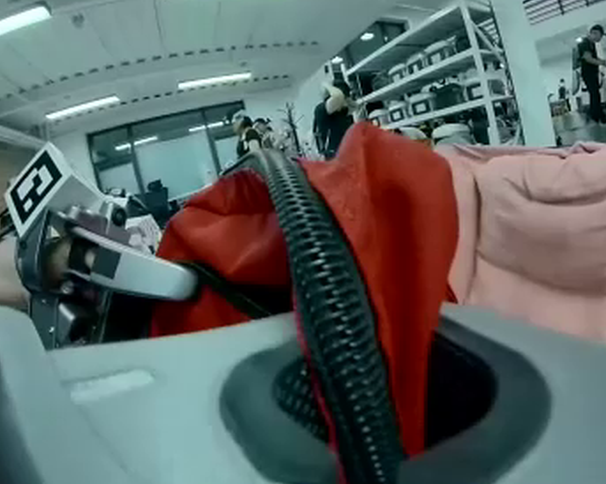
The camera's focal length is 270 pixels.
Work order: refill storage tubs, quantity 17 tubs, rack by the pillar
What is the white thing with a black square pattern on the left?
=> A printed visual marker
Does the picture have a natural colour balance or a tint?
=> It has a cool, greenish-blue tint
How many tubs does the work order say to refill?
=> 17 tubs
What depth does the camera see point <492, 232> at, in meters? Use a full sentence.
=> In camera coordinates, point <492, 232> has a depth of 0.41 meters.
Estimate how far from the lens the spot near <393, 234> is. (Unit: meters) Use a full sentence.
=> The spot near <393, 234> lies at roughly 0.09 meters from the camera.
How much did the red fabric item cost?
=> Can't tell from the photo
